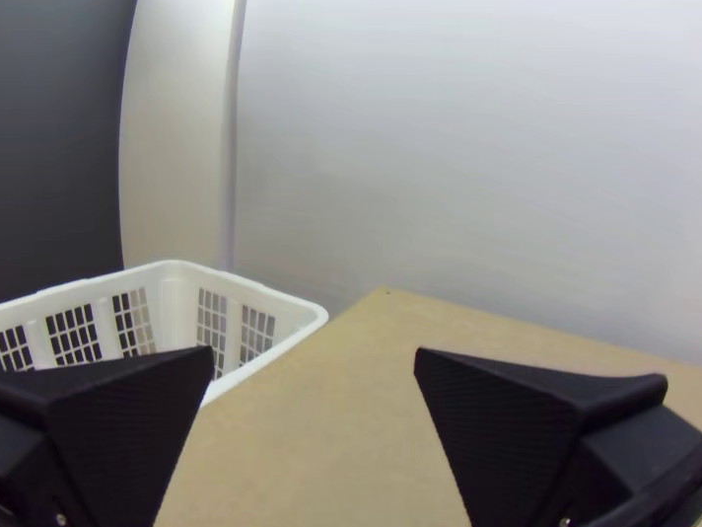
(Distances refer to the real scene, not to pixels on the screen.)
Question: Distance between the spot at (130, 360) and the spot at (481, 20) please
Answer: 681 millimetres

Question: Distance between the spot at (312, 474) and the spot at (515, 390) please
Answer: 208 millimetres

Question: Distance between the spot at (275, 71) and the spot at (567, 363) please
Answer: 778 millimetres

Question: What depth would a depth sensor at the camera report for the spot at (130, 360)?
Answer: 65 millimetres

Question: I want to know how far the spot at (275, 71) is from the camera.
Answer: 660 millimetres

